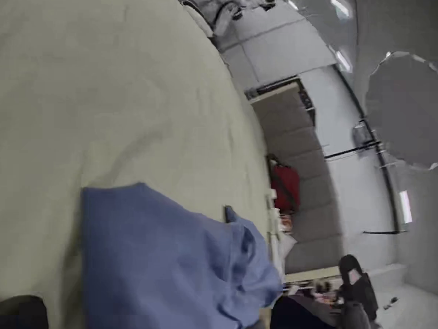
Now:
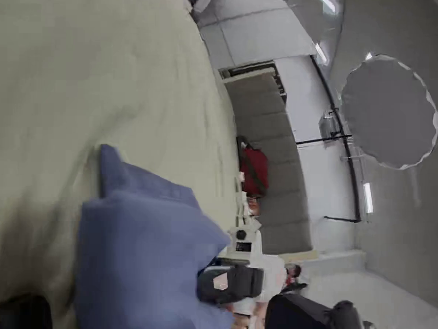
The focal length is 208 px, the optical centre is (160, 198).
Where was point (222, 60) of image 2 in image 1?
[248, 80]
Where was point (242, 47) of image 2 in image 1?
[266, 66]
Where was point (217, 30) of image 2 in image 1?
[240, 51]
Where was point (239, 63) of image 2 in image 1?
[265, 82]
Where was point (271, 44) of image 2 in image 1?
[292, 58]
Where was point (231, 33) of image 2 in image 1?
[253, 52]
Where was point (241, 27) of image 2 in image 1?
[262, 45]
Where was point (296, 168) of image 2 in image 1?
[327, 181]
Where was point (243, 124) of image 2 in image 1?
[272, 143]
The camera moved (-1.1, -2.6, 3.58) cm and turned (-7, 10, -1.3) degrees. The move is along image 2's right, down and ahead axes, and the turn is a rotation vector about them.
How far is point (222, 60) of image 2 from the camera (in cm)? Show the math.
Same point in image 1: (248, 80)
Lens distortion: too large to triangulate
Depth ≈ 239.7 cm
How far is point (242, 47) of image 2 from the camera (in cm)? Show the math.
Same point in image 1: (266, 66)
Lens distortion: too large to triangulate
Depth ≈ 225.6 cm
